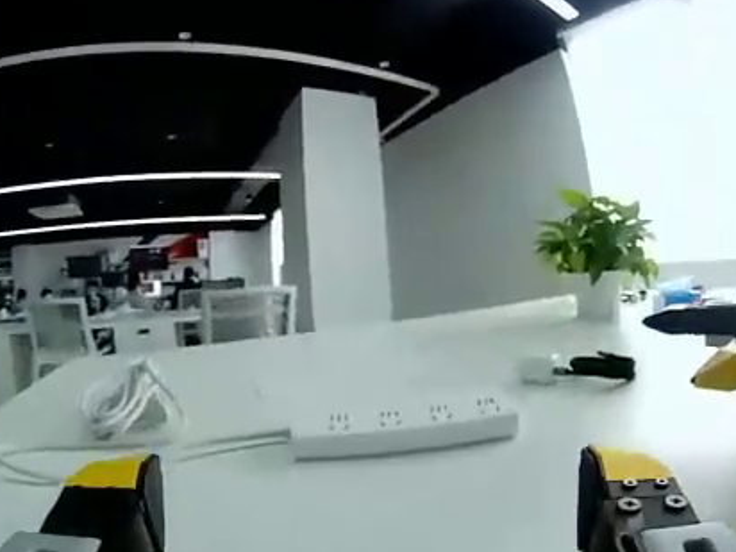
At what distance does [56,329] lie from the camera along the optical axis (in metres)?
1.695

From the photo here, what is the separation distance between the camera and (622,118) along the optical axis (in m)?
1.879

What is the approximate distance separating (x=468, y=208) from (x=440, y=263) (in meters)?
0.566

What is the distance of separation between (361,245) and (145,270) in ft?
10.667

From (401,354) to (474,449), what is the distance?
1.317ft

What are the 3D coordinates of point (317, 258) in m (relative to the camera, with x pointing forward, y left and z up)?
(3.090, 0.418, 0.147)

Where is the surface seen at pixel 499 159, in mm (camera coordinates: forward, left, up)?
(2692, -1010, 894)

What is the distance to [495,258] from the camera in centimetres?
278.3

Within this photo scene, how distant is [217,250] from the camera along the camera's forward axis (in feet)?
16.439

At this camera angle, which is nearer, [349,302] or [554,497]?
[554,497]

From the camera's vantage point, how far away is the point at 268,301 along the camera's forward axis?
5.632 ft

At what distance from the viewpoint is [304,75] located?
2.932 meters

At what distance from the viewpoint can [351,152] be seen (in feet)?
10.575

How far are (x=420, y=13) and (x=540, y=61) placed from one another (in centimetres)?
94.7

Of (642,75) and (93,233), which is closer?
(642,75)

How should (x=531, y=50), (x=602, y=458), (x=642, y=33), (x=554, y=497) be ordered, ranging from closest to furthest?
(x=602, y=458) < (x=554, y=497) < (x=642, y=33) < (x=531, y=50)

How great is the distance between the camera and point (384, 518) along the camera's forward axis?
0.202m

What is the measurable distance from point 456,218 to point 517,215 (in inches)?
23.64

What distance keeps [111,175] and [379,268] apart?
3.568 meters

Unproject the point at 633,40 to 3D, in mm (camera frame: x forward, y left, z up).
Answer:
(1651, -1744, 1554)

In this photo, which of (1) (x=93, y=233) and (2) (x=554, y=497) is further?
(1) (x=93, y=233)

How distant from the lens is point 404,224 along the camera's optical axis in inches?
142.69

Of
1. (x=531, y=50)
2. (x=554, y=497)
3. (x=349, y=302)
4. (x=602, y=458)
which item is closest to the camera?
(x=602, y=458)
